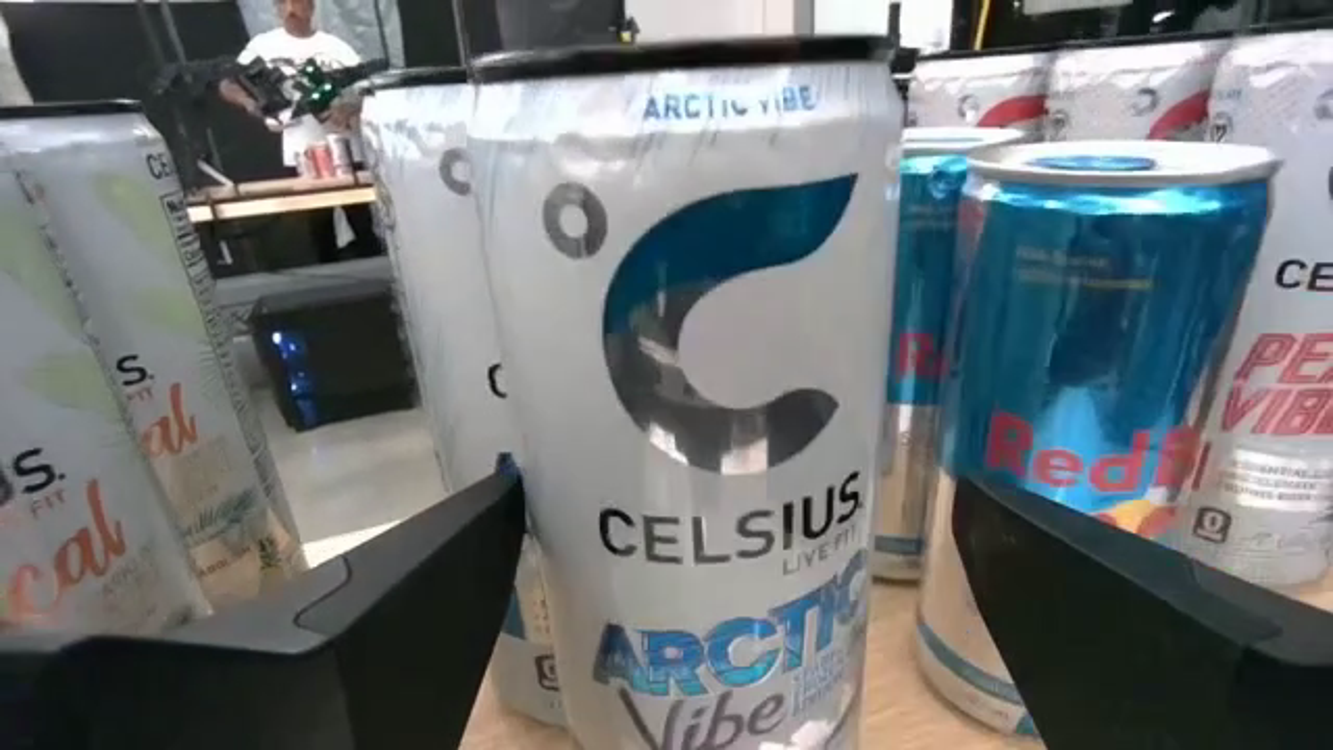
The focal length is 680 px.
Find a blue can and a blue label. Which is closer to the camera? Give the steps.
Blue can: at (1084, 355), depth ≈ 12.0 cm
Blue label: at (921, 271), depth ≈ 16.5 cm
Comparison: 12.0 < 16.5
Closer: blue can
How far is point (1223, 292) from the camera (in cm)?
11.2
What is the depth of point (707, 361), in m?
0.080
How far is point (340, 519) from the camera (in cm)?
196.3
